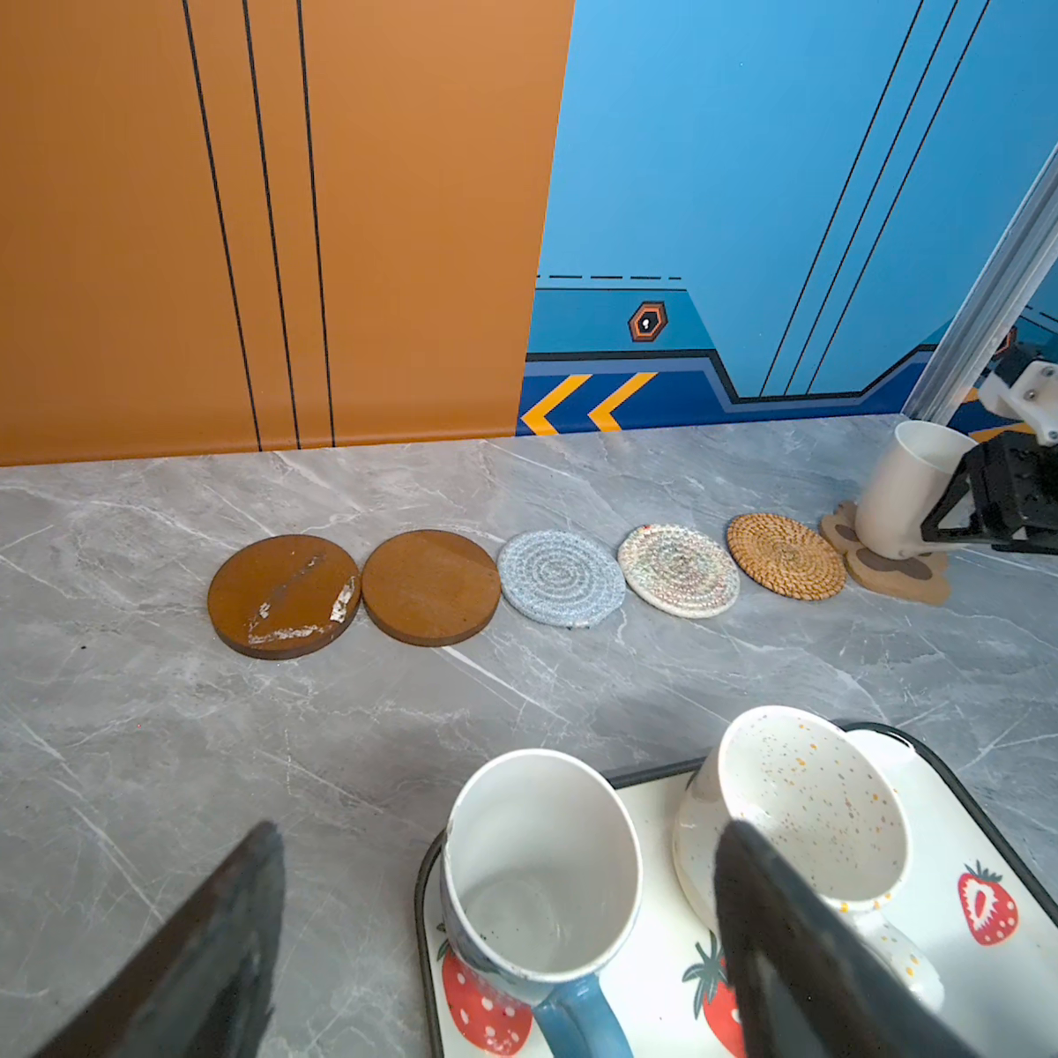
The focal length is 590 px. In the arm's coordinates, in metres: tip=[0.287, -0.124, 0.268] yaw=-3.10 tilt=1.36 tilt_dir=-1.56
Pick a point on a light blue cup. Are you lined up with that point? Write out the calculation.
Light blue cup: at (538, 880)
Going straight down, the gripper lands: below the picture
Gap right in the picture ~ 0.053 m
Gap up in the picture ~ 0.092 m
Picture right, in the arm's axes = (cos(yaw), sin(yaw)) = (cos(-3.10), sin(-3.10)) = (-0.999, -0.042)
Picture up, in the arm's axes = (-sin(yaw), cos(yaw)) = (0.042, -0.999)
Move = gap right * picture right + gap up * picture up = 0.053 * (-0.999, -0.042) + 0.092 * (0.042, -0.999) = (-0.049, -0.094) m
Target = tip + move = (0.287, -0.124) + (-0.049, -0.094) = (0.238, -0.218) m
Length of the move = sqrt((-0.049)**2 + (-0.094)**2) = 0.106 m
Lined up (within 0.02 m)? 0.106 >= 0.02, so no
